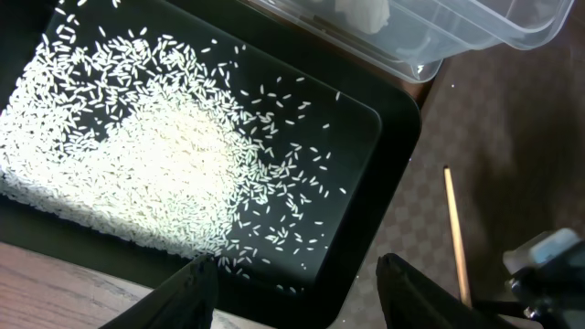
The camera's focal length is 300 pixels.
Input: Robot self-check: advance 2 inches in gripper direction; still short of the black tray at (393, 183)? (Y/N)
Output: Y
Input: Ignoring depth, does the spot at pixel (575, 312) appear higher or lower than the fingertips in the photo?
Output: The spot at pixel (575, 312) is lower in the photo.
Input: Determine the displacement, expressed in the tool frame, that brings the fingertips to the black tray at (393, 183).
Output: In the end effector's own frame, reaching the black tray at (393, 183) takes a move of 2.8 inches right, 1.3 inches down and 4.5 inches forward.
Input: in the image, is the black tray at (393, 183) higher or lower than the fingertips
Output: The black tray at (393, 183) is higher in the image.
